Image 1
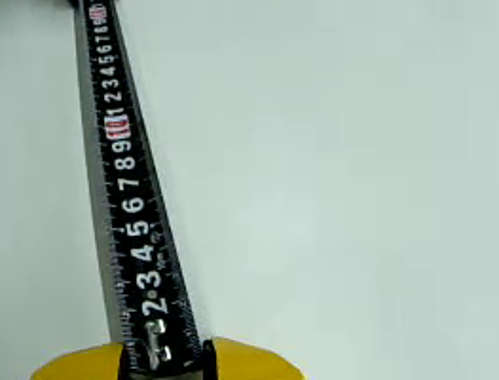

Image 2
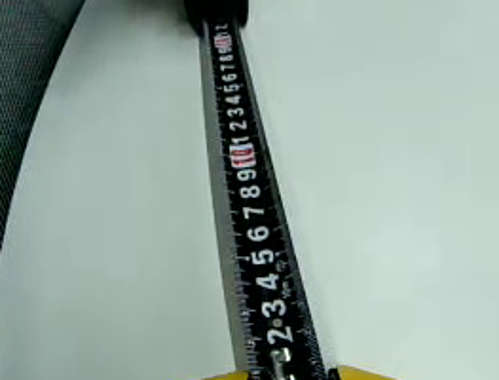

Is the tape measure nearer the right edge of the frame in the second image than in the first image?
yes

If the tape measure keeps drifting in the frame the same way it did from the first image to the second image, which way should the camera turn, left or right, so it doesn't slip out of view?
right

